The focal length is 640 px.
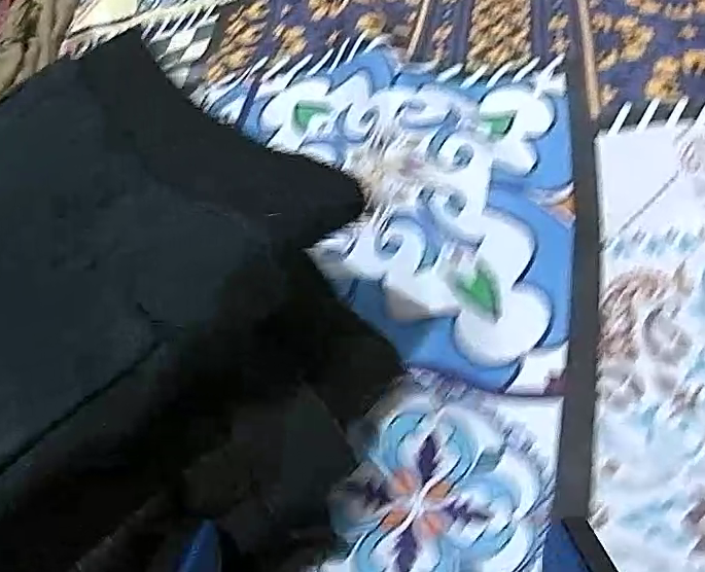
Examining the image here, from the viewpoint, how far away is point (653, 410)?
0.445 ft

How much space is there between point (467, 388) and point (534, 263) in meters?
0.044

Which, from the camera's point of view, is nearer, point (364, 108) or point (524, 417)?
point (524, 417)

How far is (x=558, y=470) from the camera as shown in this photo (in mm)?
135

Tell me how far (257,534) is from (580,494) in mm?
71

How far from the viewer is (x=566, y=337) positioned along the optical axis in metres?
0.157

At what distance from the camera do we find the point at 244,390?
0.430ft

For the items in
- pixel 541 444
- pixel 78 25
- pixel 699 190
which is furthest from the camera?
pixel 78 25

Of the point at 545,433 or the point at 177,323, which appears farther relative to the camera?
the point at 545,433

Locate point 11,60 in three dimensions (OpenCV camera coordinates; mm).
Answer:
(-202, -141, 325)

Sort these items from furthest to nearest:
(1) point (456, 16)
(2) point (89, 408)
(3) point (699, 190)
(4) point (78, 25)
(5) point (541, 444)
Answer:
(4) point (78, 25) > (1) point (456, 16) > (3) point (699, 190) > (5) point (541, 444) > (2) point (89, 408)

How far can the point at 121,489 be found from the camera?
0.118 metres

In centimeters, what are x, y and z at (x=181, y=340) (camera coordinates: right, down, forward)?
(-3.3, 1.0, 11.8)

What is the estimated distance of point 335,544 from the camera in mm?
134

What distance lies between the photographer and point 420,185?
19.4cm

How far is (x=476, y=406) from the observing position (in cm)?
15.1

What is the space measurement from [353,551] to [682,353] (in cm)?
9.3

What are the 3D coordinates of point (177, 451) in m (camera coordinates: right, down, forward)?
(-0.036, 0.033, 0.124)

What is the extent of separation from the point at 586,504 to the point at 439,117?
0.135 m

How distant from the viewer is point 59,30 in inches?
13.69

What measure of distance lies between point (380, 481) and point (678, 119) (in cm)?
15.0

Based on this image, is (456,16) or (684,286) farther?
(456,16)

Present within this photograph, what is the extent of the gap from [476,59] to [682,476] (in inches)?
6.93
